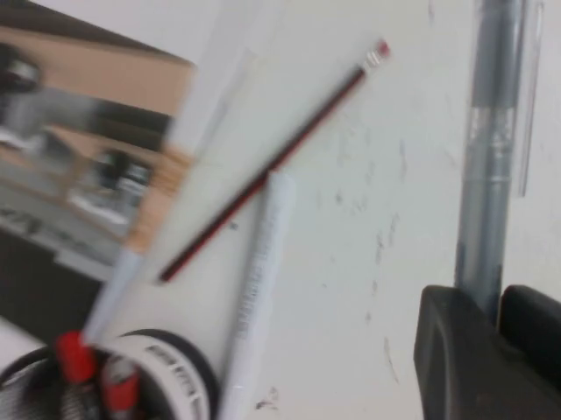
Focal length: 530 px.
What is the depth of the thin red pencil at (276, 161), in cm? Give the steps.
True size ≈ 19.2 cm
Opposite edges: (165, 281), (387, 44)
Size in the image = √((387 − 165)² + (281 − 44)²) = 325 px
Distance from the camera = focal length × true size ÷ size in the image = 530 × 19.2 ÷ 325 = 31.3 cm
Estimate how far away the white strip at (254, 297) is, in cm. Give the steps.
True size ≈ 1.7 cm
Opposite edges: (243, 295), (271, 301)
Size in the image = √((271 − 243)² + (301 − 295)²) = 29 px
Distance from the camera = focal length × true size ÷ size in the image = 530 × 1.7 ÷ 29 = 31.1 cm
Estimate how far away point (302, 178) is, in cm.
31.3
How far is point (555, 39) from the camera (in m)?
0.300
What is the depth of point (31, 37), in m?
0.331
